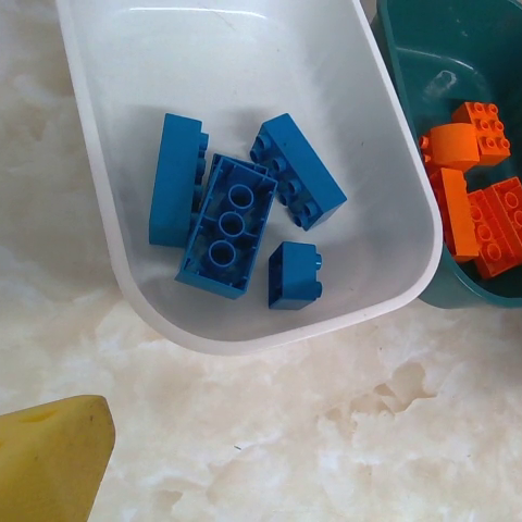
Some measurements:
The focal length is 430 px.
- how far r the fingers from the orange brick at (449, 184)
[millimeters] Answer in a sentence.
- Measured at the fingertips, my distance to the orange brick at (449, 184) is 235 millimeters.
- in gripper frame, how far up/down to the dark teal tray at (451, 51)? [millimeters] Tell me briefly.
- Move 76 millimeters up.
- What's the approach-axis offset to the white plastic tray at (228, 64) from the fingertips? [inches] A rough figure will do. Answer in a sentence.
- Counting only the direction the gripper points, the white plastic tray at (228, 64) is ahead of the jaw tips by 10 inches.
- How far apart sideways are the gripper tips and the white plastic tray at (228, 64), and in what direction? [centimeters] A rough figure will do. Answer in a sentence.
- The lateral shift required before the jaws line up with the white plastic tray at (228, 64) is 7 centimeters left.
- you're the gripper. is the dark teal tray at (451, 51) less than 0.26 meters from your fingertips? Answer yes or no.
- no
